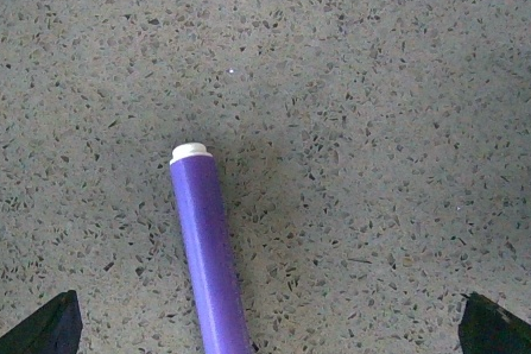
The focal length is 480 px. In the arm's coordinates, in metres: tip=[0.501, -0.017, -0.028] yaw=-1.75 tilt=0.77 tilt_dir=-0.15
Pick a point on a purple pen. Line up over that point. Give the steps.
Purple pen: pixel (219, 314)
Going straight down, the gripper lands at: (251, 319)
Offset right in the picture ≈ -0.010 m
Offset up in the picture ≈ 0.001 m
Picture right, in the arm's axes = (cos(yaw), sin(yaw)) = (cos(-1.75), sin(-1.75)) = (-0.178, -0.984)
Picture up, in the arm's axes = (-sin(yaw), cos(yaw)) = (0.984, -0.178)
Move = offset right × picture right + offset up × picture up = -0.010 × (-0.178, -0.984) + 0.001 × (0.984, -0.178) = (0.003, 0.010) m
Target = tip + move = (0.501, -0.017) + (0.003, 0.010) = (0.504, -0.007) m
Distance to move = √(0.003² + 0.010²) = 0.010 m
Lined up before moving (within 0.02 m)? 0.010 < 0.02, so yes
